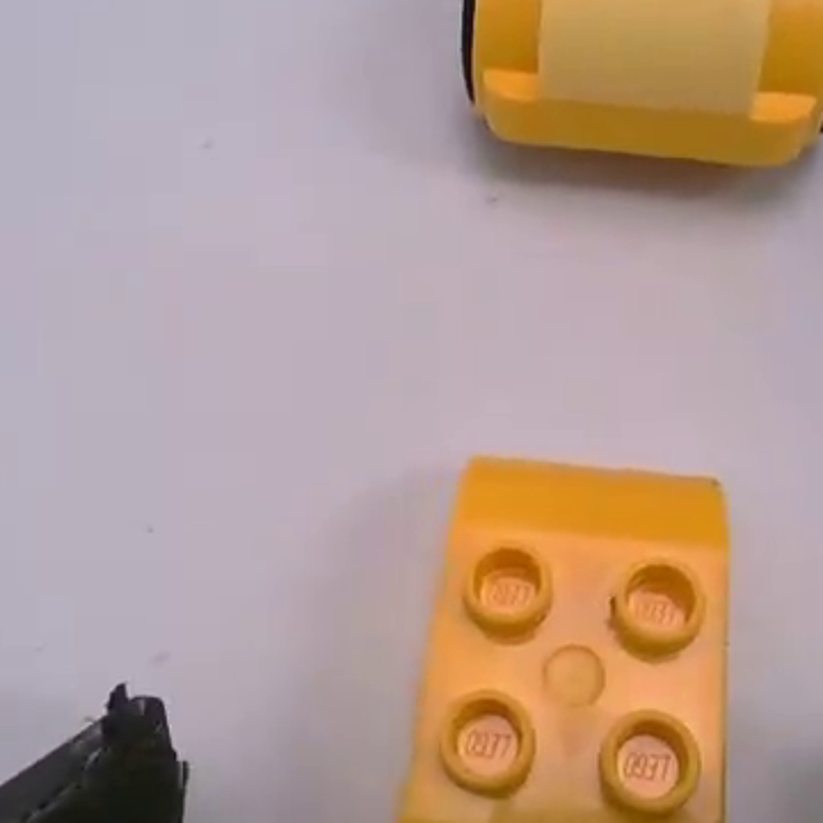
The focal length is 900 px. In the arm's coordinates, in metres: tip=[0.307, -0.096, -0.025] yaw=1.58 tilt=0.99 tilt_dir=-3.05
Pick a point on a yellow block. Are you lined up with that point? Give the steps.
Yellow block: at (563, 792)
Going straight down, the gripper lands at: (499, 746)
Gap right in the image ≈ 0.007 m
Gap up in the image ≈ -0.006 m
Image right, in the arm's axes = (cos(yaw), sin(yaw)) = (cos(1.58), sin(1.58)) = (-0.009, 1.000)
Image up, in the arm's axes = (-sin(yaw), cos(yaw)) = (-1.000, -0.009)
Move = gap right × image right + gap up × image up = 0.007 × (-0.009, 1.000) + (-0.006) × (-1.000, -0.009) = (0.006, 0.007) m
Goal = tip + move = (0.307, -0.096) + (0.006, 0.007) = (0.313, -0.089) m
Distance to move = √(0.006² + 0.007²) = 0.009 m
Lined up (within 0.02 m)? 0.009 < 0.02, so yes
